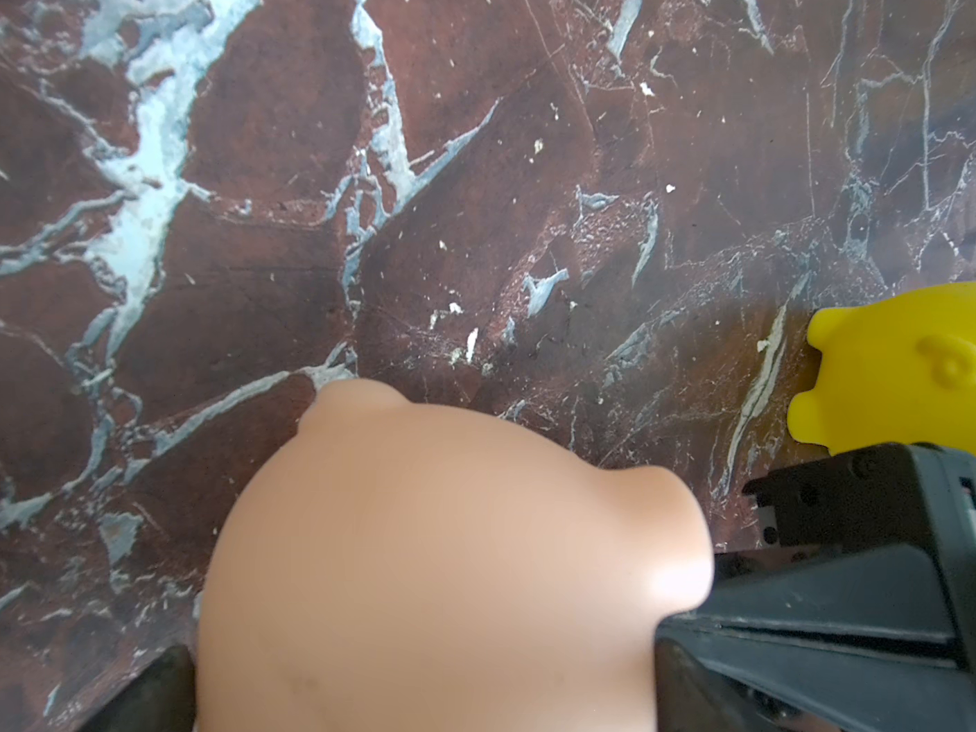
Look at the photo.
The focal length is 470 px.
Input: The yellow piggy bank: lateral and vertical shift needed to align the TCP? (in inches) Format: JSON Positive means right and up.
Output: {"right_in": 8.8, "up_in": 0.5}
Input: How far is it, along the gripper's heading, from the fingertips to the yellow piggy bank? (in inches) Format: JSON
Output: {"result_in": 4.6}
